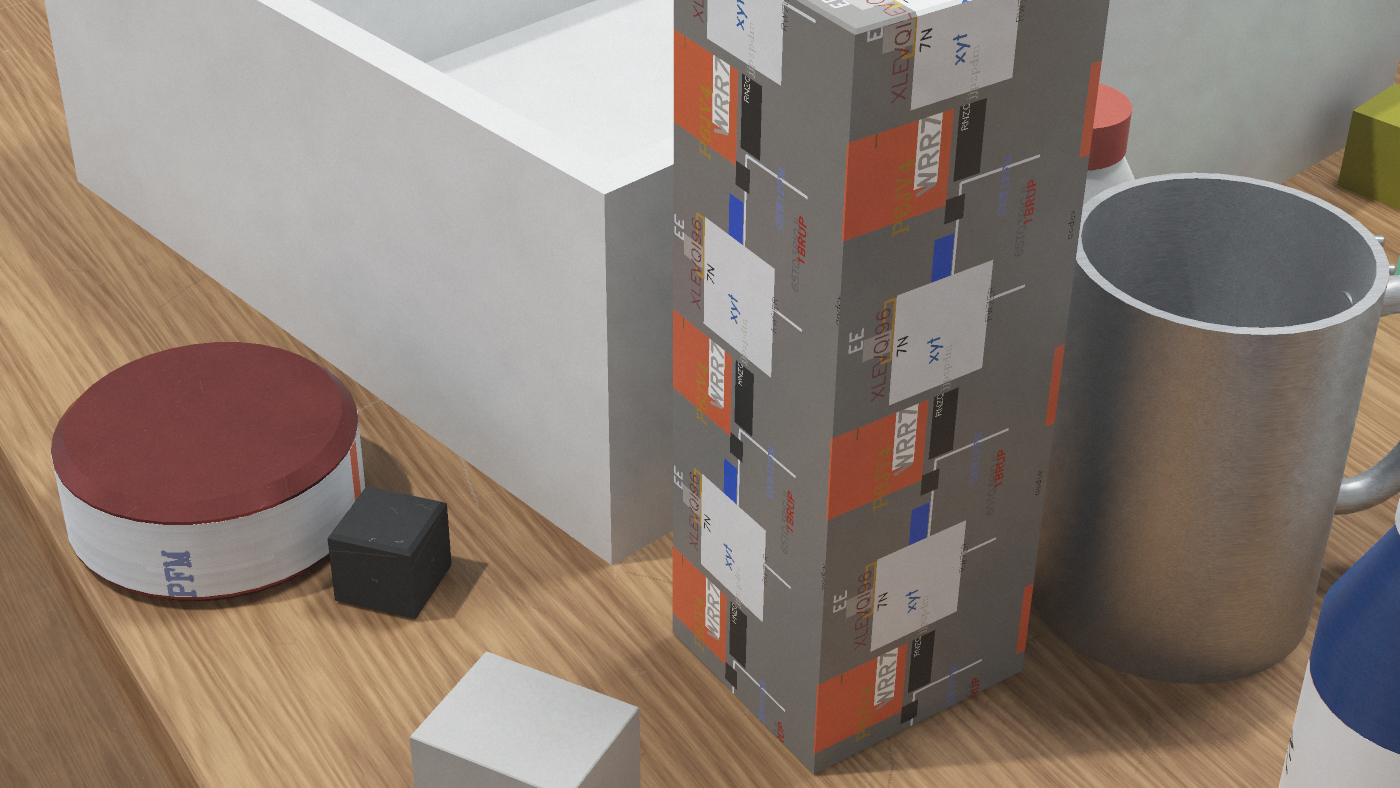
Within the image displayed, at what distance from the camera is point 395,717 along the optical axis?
1.768ft

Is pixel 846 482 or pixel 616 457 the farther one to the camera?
pixel 616 457

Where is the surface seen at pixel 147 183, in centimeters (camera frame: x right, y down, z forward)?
(-19.2, -7.3, 72.4)

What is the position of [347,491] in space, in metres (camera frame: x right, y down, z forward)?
(-0.099, 0.027, 0.586)

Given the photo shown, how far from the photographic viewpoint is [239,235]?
685 mm

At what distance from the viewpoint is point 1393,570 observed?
0.42 m

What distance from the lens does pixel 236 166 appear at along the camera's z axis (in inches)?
26.27

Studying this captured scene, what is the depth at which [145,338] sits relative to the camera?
26.90 inches

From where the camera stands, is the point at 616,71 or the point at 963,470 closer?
the point at 963,470

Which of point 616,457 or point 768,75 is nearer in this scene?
point 768,75

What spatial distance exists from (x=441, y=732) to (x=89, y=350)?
0.873ft

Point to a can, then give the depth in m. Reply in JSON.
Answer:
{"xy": [208, 470], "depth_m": 0.567}

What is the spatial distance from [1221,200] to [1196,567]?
99mm

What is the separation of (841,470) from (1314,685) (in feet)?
0.36

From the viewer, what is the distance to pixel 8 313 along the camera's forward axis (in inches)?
27.36

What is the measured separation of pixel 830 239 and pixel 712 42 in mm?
52

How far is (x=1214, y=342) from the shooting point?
49.2cm

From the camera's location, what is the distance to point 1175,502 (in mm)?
520
